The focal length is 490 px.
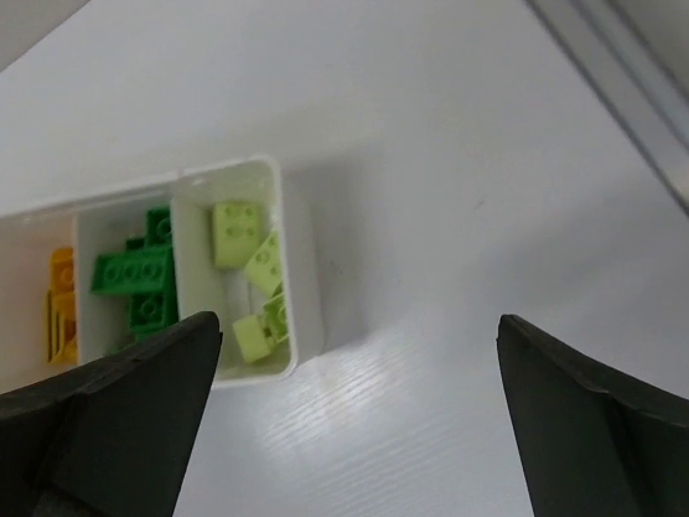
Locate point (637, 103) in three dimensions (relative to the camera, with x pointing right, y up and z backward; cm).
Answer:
(21.3, 11.3, -33.9)

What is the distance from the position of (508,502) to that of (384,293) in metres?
0.17

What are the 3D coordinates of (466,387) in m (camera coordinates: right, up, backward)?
(0.089, -0.094, -0.348)

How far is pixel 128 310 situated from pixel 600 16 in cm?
44.0

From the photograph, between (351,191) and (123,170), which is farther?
(123,170)

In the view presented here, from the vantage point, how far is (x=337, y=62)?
15.93 inches

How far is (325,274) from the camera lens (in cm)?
38.7

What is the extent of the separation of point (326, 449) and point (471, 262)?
18.0 centimetres

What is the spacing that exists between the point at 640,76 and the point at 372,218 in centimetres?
22.4

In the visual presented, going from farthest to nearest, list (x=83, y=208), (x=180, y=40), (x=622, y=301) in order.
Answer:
(x=180, y=40) → (x=83, y=208) → (x=622, y=301)

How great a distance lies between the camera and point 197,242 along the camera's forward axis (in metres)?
0.37

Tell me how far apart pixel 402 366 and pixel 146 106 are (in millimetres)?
327

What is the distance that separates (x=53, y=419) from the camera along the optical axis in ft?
0.25

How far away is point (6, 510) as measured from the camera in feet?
0.23

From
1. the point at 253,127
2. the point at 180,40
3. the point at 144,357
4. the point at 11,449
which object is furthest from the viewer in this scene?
the point at 180,40

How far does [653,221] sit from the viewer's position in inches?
12.72

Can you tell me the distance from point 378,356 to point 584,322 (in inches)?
5.91

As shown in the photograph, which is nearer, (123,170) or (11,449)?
(11,449)

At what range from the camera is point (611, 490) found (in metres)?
0.07

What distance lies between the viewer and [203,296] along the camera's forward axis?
37.1 cm

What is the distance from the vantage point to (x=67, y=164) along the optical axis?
0.47 meters

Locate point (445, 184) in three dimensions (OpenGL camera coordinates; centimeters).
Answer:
(7.7, 5.7, -36.8)

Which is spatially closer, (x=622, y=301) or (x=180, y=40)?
(x=622, y=301)
